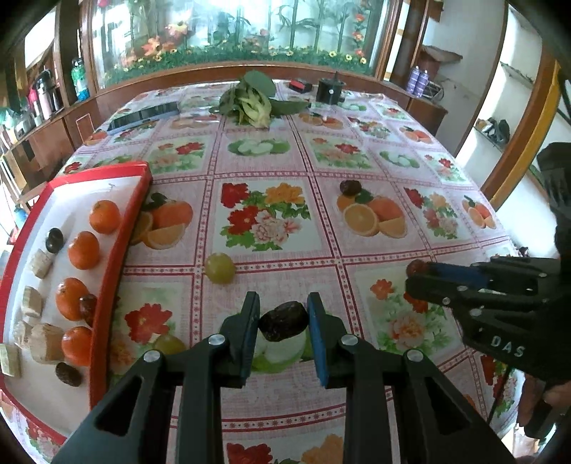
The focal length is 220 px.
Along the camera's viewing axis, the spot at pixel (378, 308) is 164 millimeters out.
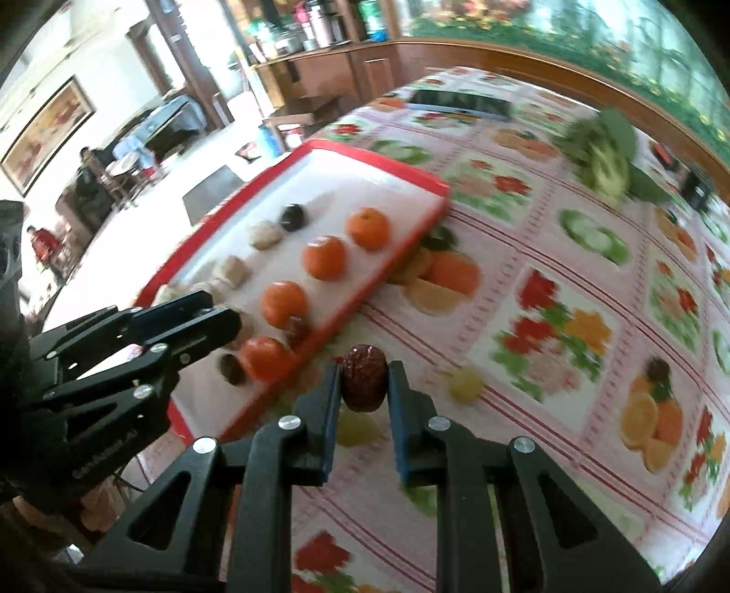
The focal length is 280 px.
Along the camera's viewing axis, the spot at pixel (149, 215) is 2028 millimeters out.
